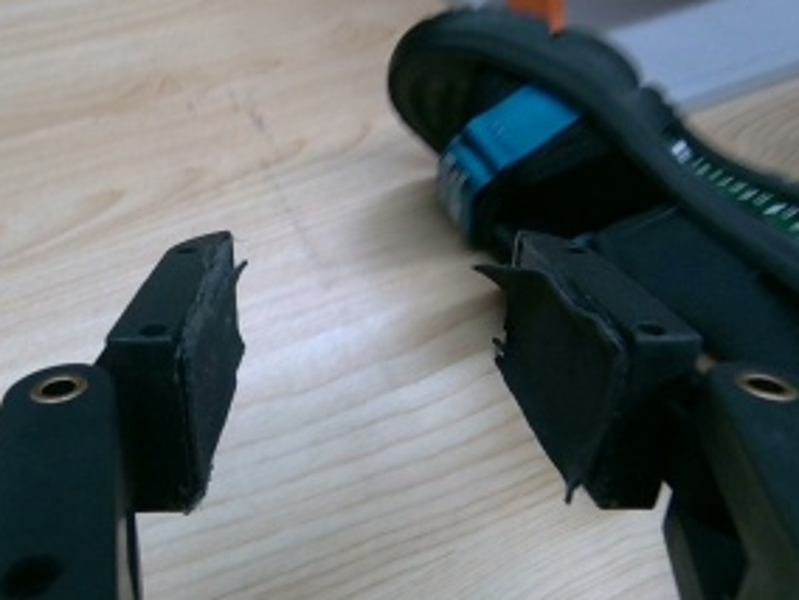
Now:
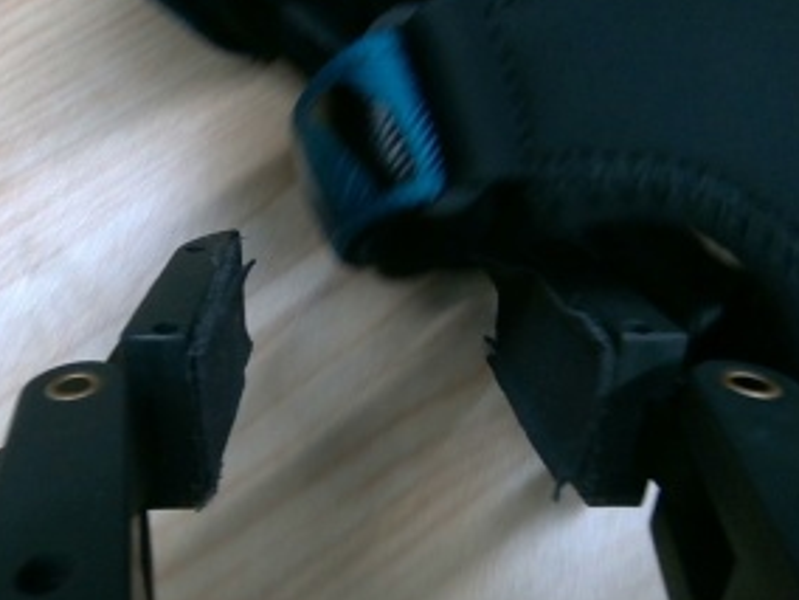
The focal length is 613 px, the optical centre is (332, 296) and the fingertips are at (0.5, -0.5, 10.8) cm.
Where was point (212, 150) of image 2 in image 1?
[443, 286]
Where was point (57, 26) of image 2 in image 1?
[372, 210]
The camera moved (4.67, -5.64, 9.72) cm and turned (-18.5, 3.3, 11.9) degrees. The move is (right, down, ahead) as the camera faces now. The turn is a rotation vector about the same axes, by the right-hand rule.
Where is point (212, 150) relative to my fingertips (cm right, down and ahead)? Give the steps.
In image 1: (443, 286)
Lens distortion: small
Corrected for the turn = (443, 286) rotated by (18.5, -3.3, -11.9) degrees = (387, 61)
Parallax in x = 387 - 212 = 175 px
Pixels from centre = 387 - 332 = 55 px
Depth = (focal length * move right - pixels from centre * move ahead) / parallax = (613 * 4.67 - 55 * 9.72) / 175 = (2862.71 - 534.6) / 175 = 2328.11 / 175 = 13.3 cm
Right of the camera = (x - centre x) * depth / focal length = (212 - 332) * 13.3 / 613 = -2.6 cm
Down from the camera = (y - centre y) * depth / focal length = (150 - 296) * 13.3 / 613 = -3.2 cm
From the fingertips = (right, down, depth) - fingertips = (-2.6, -3.2, 13.3) - (0.5, -0.5, 10.8) = (-3.1, -2.7, 2.5) cm
If I closed now, would that point be between the fingertips? no
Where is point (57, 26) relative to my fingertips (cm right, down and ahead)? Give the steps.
In image 1: (372, 210)
Lens distortion: small
Corrected for the turn = (372, 210) rotated by (18.5, -3.3, -11.9) degrees = (296, -11)
Parallax in x = 296 - 57 = 239 px
Pixels from centre = 296 - 332 = -36 px
Depth = (focal length * move right - pixels from centre * move ahead) / parallax = (613 * 4.67 - (-36) * 9.72) / 239 = (2862.71 - (-349.92)) / 239 = 3212.63 / 239 = 13.4 cm
Right of the camera = (x - centre x) * depth / focal length = (57 - 332) * 13.4 / 613 = -6.0 cm
Down from the camera = (y - centre y) * depth / focal length = (26 - 296) * 13.4 / 613 = -5.9 cm
From the fingertips = (right, down, depth) - fingertips = (-6.0, -5.9, 13.4) - (0.5, -0.5, 10.8) = (-6.5, -5.4, 2.6) cm
If I closed now, would that point be between the fingertips? no
